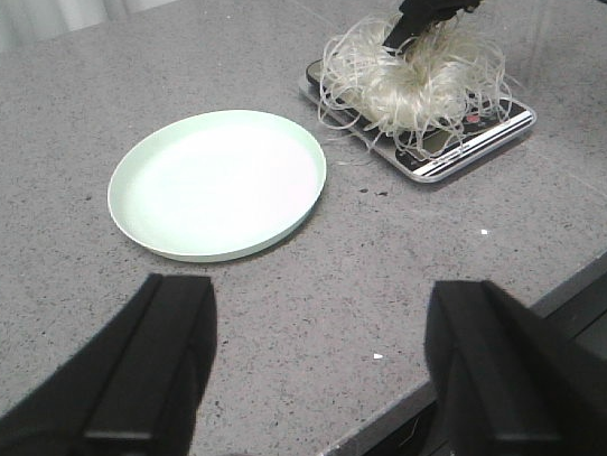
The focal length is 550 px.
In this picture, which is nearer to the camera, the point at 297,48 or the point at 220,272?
the point at 220,272

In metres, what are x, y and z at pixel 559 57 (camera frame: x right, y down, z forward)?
(0.285, -0.189, 0.593)

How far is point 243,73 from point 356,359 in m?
0.38

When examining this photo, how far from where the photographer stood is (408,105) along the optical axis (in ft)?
1.46

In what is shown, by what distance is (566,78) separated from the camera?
564 mm

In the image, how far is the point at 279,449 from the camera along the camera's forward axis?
32.9cm

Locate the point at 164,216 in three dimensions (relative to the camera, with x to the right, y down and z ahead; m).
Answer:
(-0.114, -0.010, 0.456)

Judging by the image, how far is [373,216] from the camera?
44.7cm

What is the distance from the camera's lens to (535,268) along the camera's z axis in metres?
0.40

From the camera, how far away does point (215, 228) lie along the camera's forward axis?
0.45m

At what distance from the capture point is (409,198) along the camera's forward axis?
1.503 feet

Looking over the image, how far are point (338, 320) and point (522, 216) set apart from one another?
175mm

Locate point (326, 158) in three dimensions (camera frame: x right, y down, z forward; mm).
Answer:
(21, -64, 500)

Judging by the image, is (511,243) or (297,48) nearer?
(511,243)

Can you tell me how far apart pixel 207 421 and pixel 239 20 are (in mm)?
538

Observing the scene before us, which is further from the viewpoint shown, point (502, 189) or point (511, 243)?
point (502, 189)

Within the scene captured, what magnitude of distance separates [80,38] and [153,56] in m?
0.12

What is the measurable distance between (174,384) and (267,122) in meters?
0.45

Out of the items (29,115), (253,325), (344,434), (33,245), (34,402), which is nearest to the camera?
(34,402)

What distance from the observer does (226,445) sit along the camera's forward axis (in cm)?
33.4

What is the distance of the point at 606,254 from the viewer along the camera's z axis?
40.9 centimetres

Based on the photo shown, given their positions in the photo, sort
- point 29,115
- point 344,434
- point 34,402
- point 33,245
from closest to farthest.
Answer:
point 34,402 → point 344,434 → point 33,245 → point 29,115

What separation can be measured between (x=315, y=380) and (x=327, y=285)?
7.3cm
